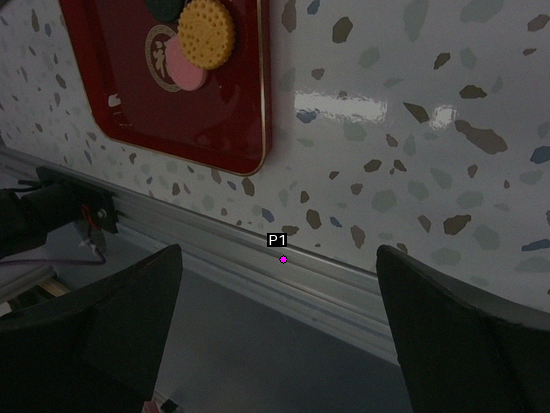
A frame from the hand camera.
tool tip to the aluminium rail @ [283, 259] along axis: 9.5 centimetres
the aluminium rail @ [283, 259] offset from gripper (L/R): right 0.3 centimetres
